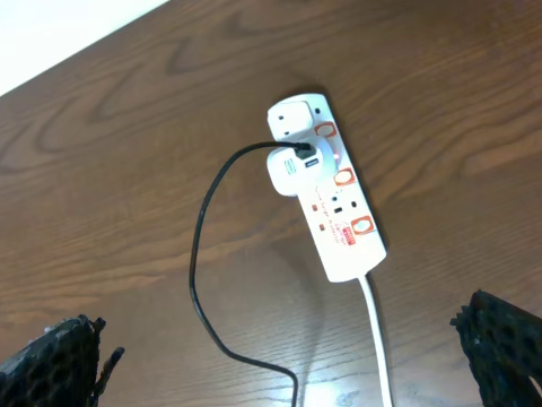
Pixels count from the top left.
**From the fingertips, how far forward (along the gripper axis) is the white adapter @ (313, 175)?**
Still 0.271 meters.

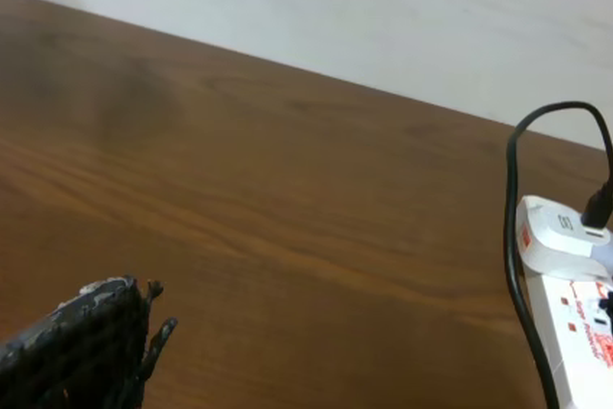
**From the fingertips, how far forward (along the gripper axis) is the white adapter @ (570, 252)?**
Still 0.196 meters.

